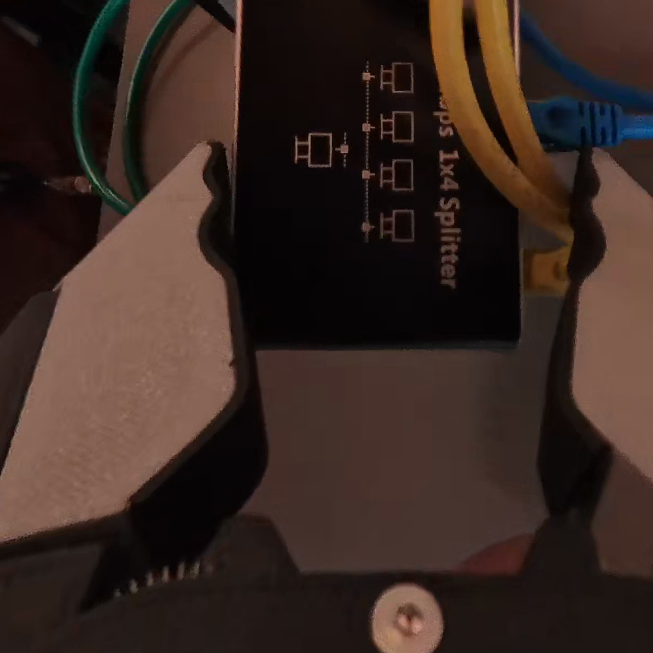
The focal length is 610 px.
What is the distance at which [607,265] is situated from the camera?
0.09 metres

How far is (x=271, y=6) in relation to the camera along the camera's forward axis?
119 mm

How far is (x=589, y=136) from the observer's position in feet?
0.41

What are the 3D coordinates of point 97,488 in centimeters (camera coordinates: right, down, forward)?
(-2.3, 1.5, 7.2)

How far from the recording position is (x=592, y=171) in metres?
0.11

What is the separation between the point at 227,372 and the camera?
8.1 centimetres

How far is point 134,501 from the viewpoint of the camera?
7.0 cm

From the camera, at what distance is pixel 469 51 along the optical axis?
4.63 inches

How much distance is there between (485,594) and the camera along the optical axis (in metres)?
0.06

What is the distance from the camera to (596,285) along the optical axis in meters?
0.09
